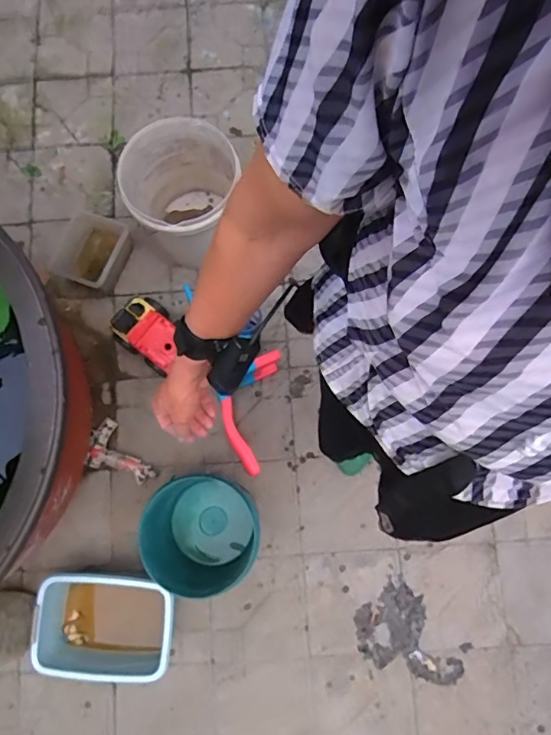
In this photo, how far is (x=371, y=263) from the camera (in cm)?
40.9

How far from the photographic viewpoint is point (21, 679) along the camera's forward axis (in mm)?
1254

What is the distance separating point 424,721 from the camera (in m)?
1.196

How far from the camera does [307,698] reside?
1230 mm

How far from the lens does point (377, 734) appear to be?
1200 mm

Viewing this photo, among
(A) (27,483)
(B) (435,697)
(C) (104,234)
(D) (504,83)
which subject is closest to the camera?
(D) (504,83)

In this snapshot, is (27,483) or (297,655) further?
(297,655)

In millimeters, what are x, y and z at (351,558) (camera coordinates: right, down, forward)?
(193, 484, 1285)

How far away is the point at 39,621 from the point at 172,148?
114.8 centimetres

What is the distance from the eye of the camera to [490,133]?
0.665ft

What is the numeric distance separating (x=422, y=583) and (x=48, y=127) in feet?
5.340

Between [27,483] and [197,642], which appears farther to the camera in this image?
[197,642]

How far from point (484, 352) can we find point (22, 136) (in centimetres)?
161.4

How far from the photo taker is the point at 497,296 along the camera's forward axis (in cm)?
24.6

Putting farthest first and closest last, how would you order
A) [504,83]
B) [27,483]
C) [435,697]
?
[435,697] > [27,483] > [504,83]

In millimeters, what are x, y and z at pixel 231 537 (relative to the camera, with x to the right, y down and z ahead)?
(-113, 439, 1307)

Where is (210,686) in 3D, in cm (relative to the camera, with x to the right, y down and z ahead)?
(-16.1, 78.3, 124.6)

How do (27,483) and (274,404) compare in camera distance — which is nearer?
(27,483)

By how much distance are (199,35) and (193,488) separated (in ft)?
4.413

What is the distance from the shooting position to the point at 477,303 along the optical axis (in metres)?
0.255

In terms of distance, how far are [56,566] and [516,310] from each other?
53.25 inches

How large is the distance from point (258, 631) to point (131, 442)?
22.61 inches

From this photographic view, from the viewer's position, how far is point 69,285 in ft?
4.732
